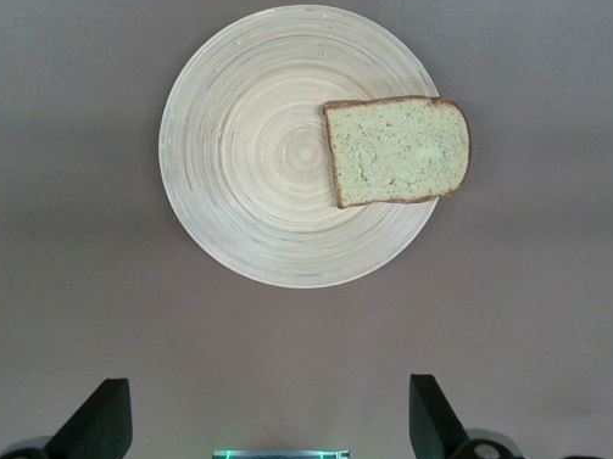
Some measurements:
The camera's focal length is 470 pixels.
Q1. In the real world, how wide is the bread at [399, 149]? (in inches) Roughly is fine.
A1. It's about 6 in across.

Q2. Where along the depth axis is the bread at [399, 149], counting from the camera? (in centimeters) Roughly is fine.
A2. About 49 cm from the camera.

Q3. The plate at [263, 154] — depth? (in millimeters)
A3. 525 mm from the camera.

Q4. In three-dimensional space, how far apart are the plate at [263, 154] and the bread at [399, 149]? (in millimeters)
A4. Approximately 147 mm.

